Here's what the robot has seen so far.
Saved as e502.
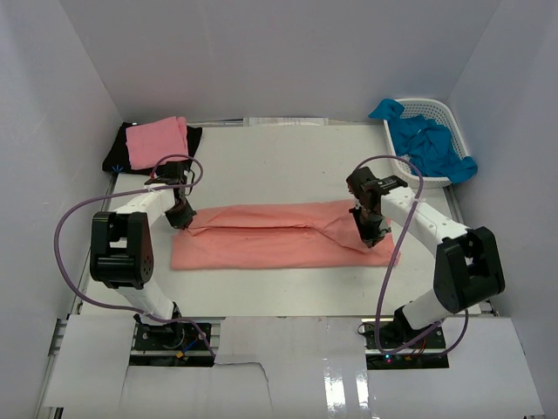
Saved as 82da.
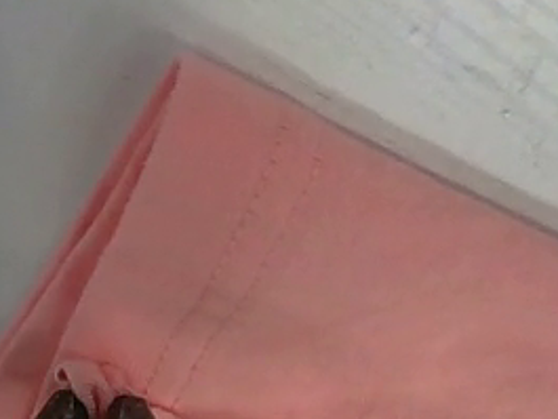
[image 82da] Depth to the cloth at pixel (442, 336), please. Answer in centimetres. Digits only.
15.4
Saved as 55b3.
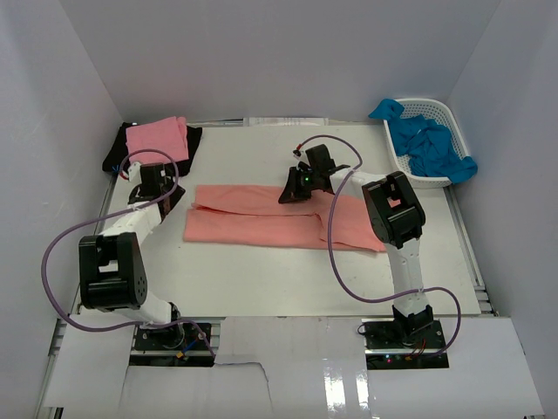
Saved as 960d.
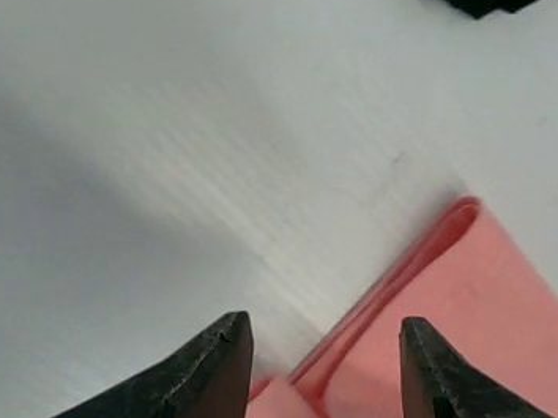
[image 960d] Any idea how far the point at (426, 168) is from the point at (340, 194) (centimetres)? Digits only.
3.7
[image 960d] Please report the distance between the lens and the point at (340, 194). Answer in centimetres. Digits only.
21.9
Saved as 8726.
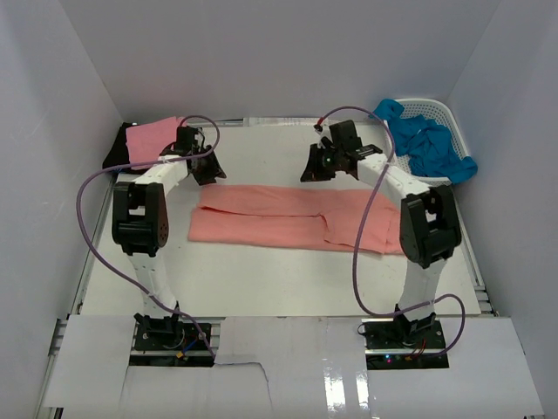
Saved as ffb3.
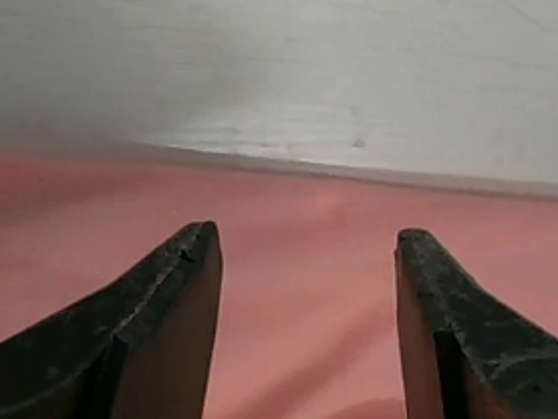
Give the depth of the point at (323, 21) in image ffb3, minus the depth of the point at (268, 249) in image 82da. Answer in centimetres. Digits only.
3.4
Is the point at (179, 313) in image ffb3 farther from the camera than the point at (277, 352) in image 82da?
No
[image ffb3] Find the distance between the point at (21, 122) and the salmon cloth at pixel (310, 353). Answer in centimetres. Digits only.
9.7
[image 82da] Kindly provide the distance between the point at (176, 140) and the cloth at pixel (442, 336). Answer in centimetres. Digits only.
6.0
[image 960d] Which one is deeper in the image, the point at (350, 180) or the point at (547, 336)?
point at (547, 336)
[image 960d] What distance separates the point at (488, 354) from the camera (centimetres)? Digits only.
24.8
